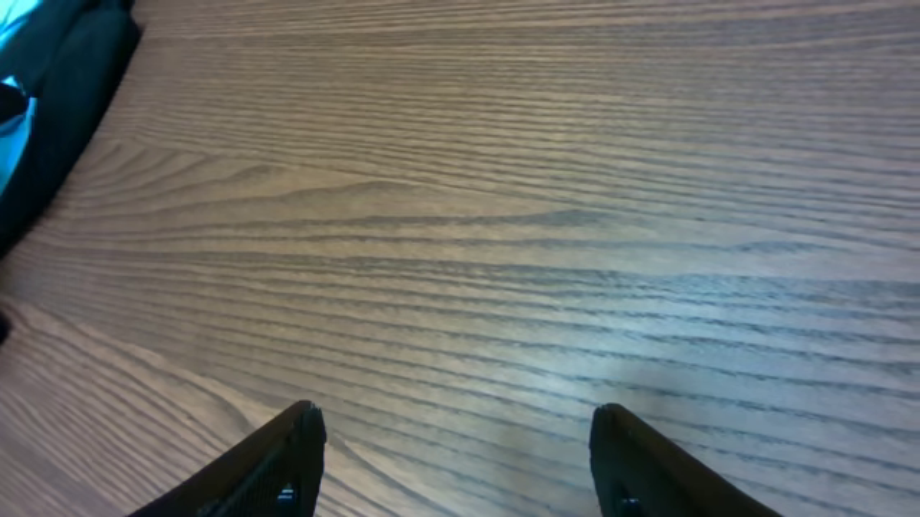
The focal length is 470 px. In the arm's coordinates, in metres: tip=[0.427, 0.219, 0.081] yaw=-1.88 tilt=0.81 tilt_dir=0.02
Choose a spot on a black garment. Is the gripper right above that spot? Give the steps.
Black garment: pixel (58, 86)
Spot straight below the gripper: (533, 422)
Offset right in the picture ≈ -0.352 m
Offset up in the picture ≈ 0.238 m
Picture right, in the arm's axes = (cos(yaw), sin(yaw)) = (cos(-1.88), sin(-1.88)) = (-0.304, -0.953)
Picture up, in the arm's axes = (-sin(yaw), cos(yaw)) = (0.953, -0.304)
Move = offset right × picture right + offset up × picture up = -0.352 × (-0.304, -0.953) + 0.238 × (0.953, -0.304) = (0.334, 0.263) m
Target = tip + move = (0.427, 0.219) + (0.334, 0.263) = (0.761, 0.482) m
Distance to move = √(0.334² + 0.263²) = 0.425 m
Lined up (within 0.02 m)? 0.425 ≥ 0.02, so no
